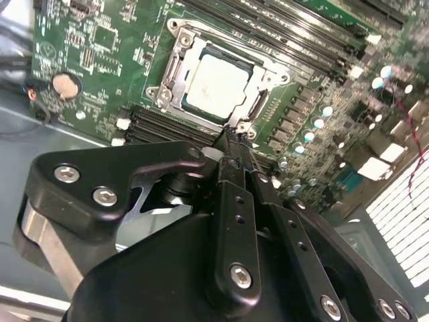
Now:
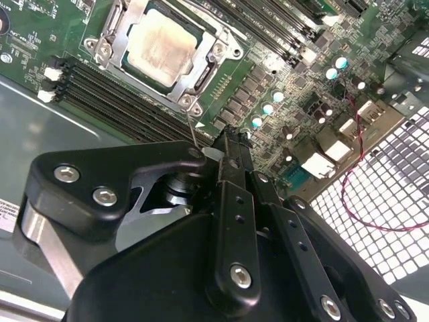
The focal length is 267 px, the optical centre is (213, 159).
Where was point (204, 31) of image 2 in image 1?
[254, 65]
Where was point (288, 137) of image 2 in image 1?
[340, 146]
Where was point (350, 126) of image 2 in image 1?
[401, 127]
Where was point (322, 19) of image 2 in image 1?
[366, 38]
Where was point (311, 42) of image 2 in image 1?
[355, 59]
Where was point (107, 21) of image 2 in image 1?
[166, 71]
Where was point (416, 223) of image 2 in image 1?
out of view
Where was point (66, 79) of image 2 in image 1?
[134, 126]
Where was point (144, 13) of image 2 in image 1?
[199, 59]
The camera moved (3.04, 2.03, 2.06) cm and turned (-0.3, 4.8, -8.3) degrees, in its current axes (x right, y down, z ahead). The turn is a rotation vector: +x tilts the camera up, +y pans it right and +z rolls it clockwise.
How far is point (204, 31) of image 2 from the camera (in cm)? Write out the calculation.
In image 1: (254, 65)
Lens distortion: small
With the camera's turn undone = (254, 65) rotated by (0.3, -4.8, 8.3) degrees = (245, 70)
Shift in x = 245 − 204 = 41 px
Pixels from centre = 245 − 213 = 32 px
Depth = (focal length × move right − pixels from centre × move ahead) / shift = (267 × 3.04 − 32 × 2.06) / 41 = (811.68 − 65.92) / 41 = 745.76 / 41 = 18.2 cm
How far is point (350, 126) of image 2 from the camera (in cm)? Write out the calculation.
In image 1: (401, 127)
Lens distortion: small
With the camera's turn undone = (401, 127) rotated by (0.3, -4.8, 8.3) degrees = (372, 152)
Shift in y = 152 − 126 = 26 px
Pixels from centre = 152 − 159 = -7 px
Depth = (focal length × move down − pixels from centre × move ahead) / shift = (267 × 2.03 − (-7) × 2.06) / 26 = (542.01 − (-14.42)) / 26 = 556.43 / 26 = 21.4 cm
